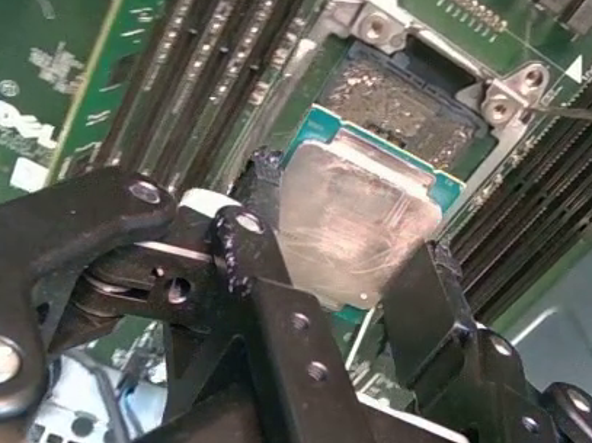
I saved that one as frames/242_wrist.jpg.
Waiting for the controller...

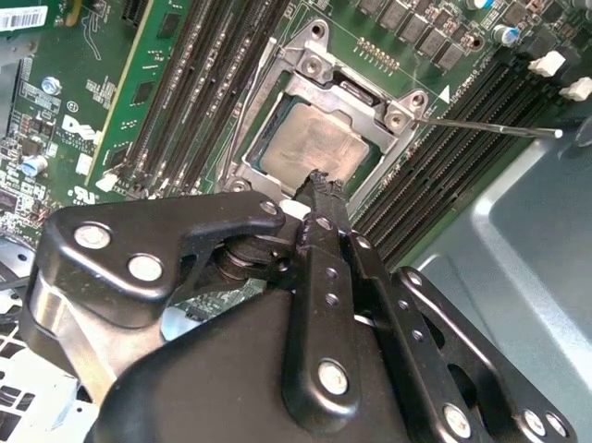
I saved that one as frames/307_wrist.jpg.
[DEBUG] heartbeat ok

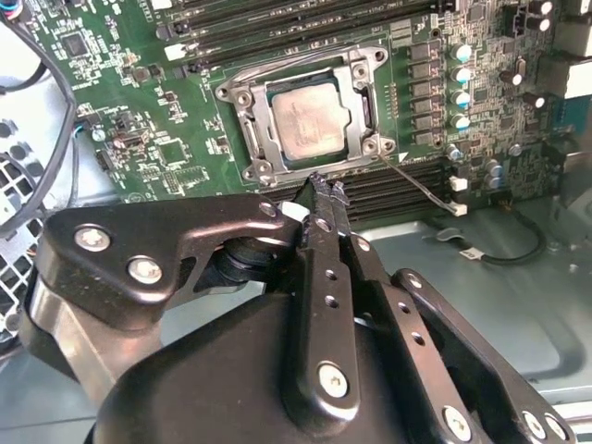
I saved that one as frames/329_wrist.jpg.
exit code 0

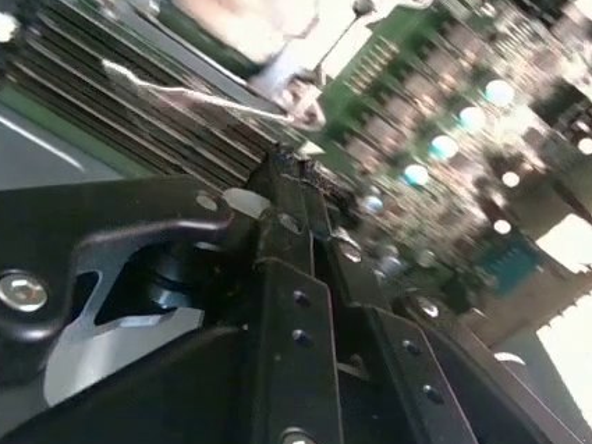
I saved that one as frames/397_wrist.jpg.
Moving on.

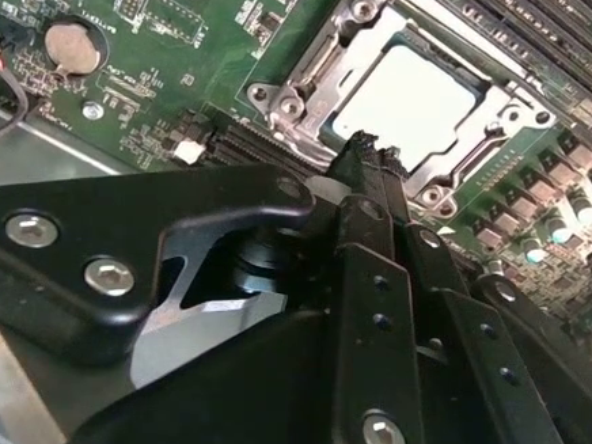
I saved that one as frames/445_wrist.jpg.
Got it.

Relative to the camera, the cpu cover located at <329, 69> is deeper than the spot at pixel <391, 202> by 5.6 centimetres.
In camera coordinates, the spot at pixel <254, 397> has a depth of 6.9 centimetres.
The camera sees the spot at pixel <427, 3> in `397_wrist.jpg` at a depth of 18.6 centimetres.
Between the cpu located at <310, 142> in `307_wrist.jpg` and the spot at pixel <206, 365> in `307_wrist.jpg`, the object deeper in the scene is the cpu located at <310, 142> in `307_wrist.jpg`.
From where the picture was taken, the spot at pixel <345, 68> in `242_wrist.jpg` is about 17.5 centimetres away.
